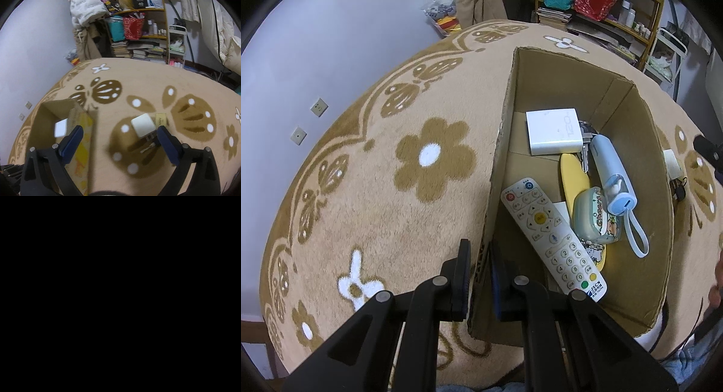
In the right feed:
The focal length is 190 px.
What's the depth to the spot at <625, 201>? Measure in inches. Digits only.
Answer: 4.9
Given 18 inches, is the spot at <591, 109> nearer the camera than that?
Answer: Yep.
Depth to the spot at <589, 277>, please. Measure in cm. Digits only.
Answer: 13.9
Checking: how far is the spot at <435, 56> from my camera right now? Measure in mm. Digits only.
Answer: 330
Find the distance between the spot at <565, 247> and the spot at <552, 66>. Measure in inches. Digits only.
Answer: 7.2
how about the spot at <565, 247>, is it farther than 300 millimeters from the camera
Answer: Nope.
